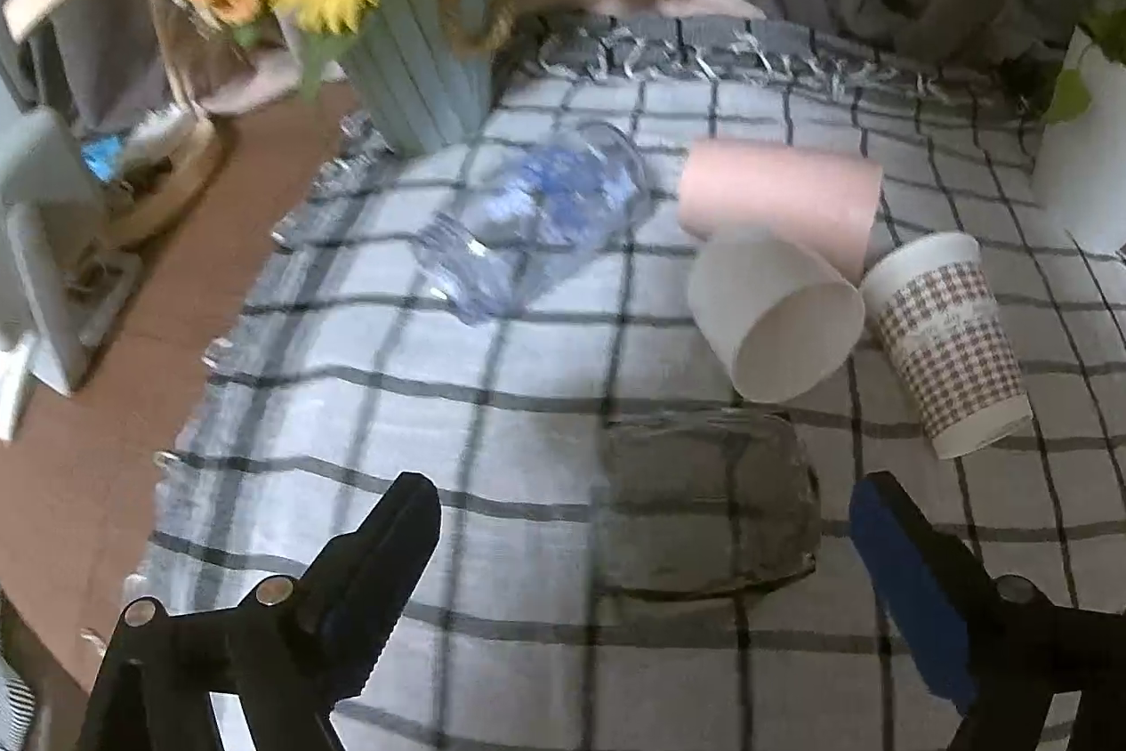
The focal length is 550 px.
Operator: From the camera, how far is the white cup at pixel (771, 307) in metres?
Robot: Close to 0.21 metres.
Operator: How wide must the gripper open to fit around the white cup at pixel (771, 307) in metres?
Robot: Around 0.08 metres across.
Operator: Which one is more in the foreground, the white pot at pixel (1097, 198) or the checked cloth at pixel (528, 729)?
Robot: Closer: the checked cloth
